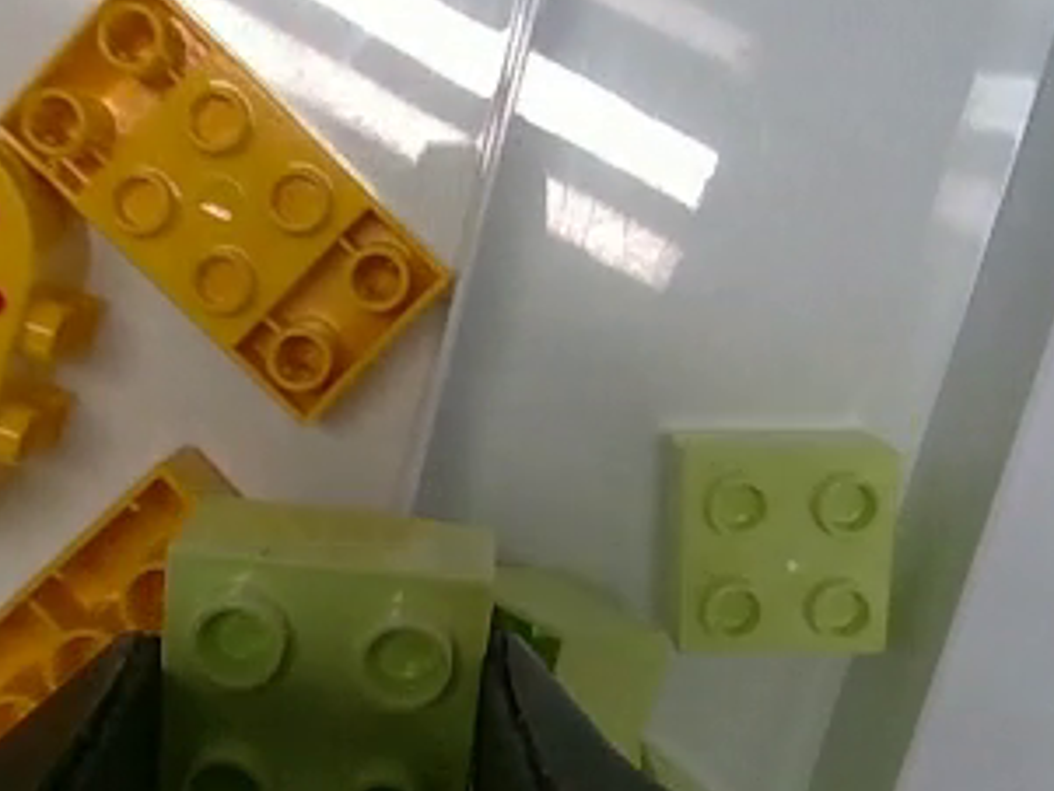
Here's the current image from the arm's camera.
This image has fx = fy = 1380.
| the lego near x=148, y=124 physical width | 0.031 m. |
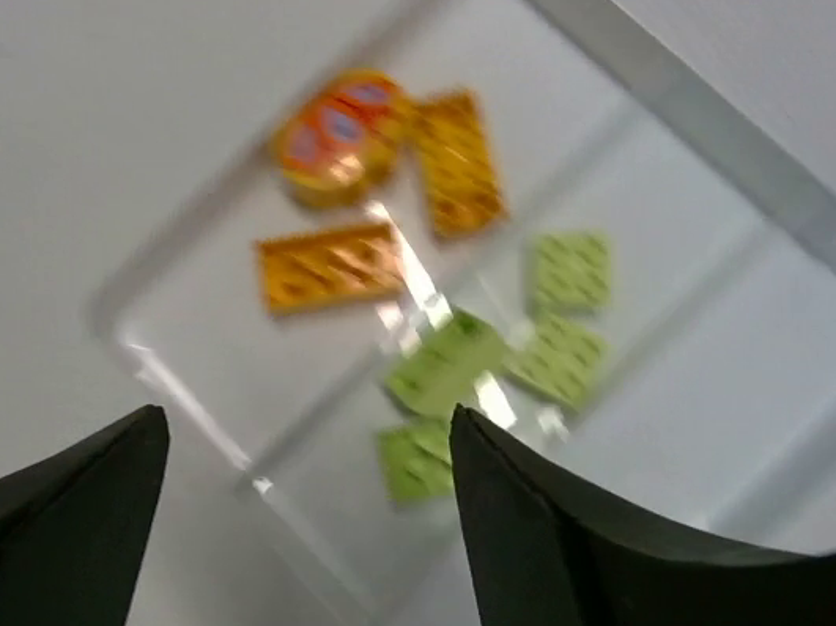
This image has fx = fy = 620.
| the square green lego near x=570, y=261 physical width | 0.034 m. |
